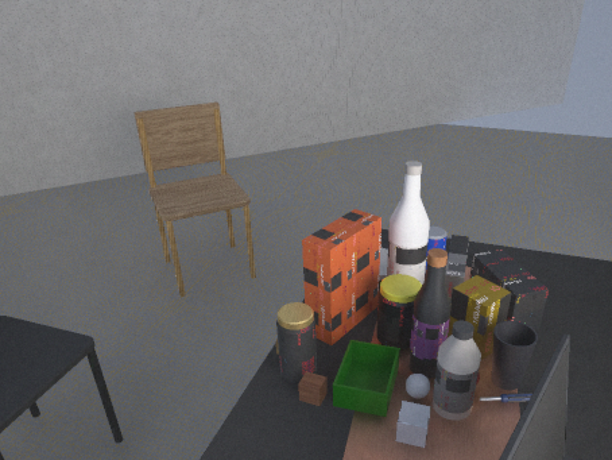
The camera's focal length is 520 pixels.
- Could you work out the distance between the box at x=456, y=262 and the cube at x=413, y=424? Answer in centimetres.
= 40.1
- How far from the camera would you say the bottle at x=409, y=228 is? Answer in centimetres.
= 95.4
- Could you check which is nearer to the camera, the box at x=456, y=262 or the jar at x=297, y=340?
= jar
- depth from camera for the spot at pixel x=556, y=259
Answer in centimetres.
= 119.5
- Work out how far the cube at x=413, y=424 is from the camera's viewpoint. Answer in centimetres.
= 73.0
